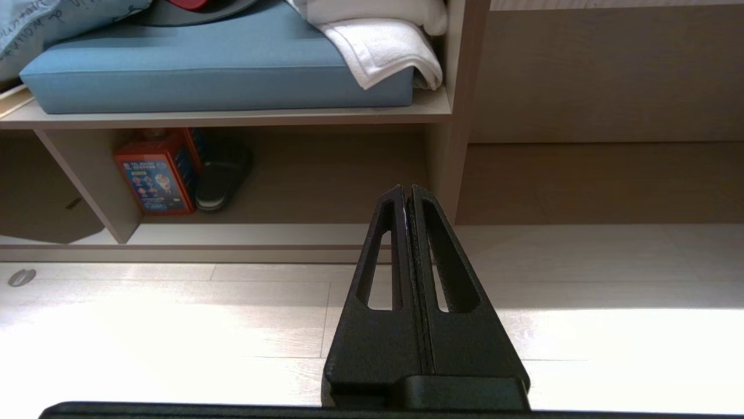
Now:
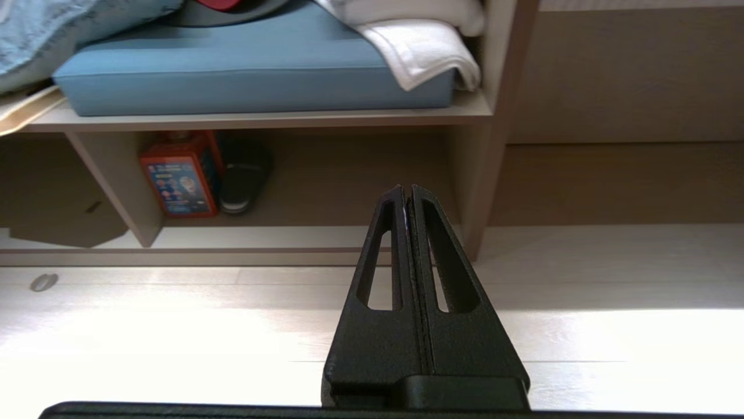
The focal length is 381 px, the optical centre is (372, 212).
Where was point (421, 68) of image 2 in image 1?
[377, 67]
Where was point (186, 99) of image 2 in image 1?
[151, 97]
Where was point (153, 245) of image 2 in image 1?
[129, 242]
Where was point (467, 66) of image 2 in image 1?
[425, 64]
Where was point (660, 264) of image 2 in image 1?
[631, 264]
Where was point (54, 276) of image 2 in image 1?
[32, 271]
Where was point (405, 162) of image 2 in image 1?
[383, 160]
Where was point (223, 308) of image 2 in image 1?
[196, 304]
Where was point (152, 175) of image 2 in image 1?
[128, 172]
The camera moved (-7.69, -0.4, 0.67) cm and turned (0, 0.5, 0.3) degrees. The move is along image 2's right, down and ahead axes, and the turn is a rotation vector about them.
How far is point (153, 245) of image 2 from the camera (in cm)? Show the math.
Match in image 1: (129, 242)
Lens distortion: small
Corrected for the turn = (129, 242) rotated by (0, -0.5, -0.3) degrees = (124, 243)
Shift in x = 124 - 153 = -29 px
Pixels from centre = 124 - 372 = -248 px
Depth = (focal length * move right - pixels from centre * move ahead) / shift = (381 * (-7.69) - (-248) * 0.67) / (-29) = (-2929.89 - (-166.16)) / (-29) = -2763.73 / (-29) = 95.3 cm
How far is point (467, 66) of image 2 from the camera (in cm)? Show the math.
Match in image 1: (425, 64)
Lens distortion: small
Corrected for the turn = (425, 64) rotated by (0, -0.5, -0.3) degrees = (421, 64)
Shift in x = 421 - 467 = -46 px
Pixels from centre = 421 - 372 = 49 px
Depth = (focal length * move right - pixels from centre * move ahead) / shift = (381 * (-7.69) - 49 * 0.67) / (-46) = (-2929.89 - 32.83) / (-46) = -2962.72 / (-46) = 64.4 cm
